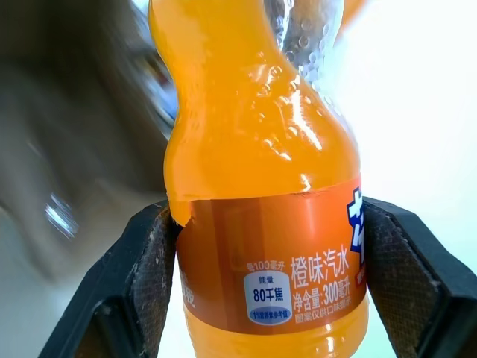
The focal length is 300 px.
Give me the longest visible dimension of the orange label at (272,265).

About 5.1cm.

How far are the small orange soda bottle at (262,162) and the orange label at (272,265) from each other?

About 2.4cm.

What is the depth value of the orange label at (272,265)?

About 6.9cm.

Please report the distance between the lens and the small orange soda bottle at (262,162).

About 7.1cm.

